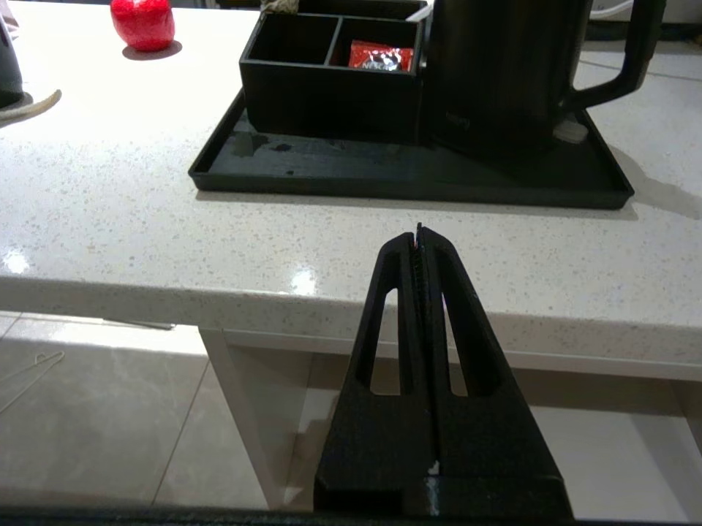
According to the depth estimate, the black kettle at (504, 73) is 372 mm from the camera.
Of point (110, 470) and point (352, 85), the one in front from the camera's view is point (352, 85).
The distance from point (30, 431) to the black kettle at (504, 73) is 1289 mm.
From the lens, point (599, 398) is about 710 mm away.
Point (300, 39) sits 482 mm from the camera.
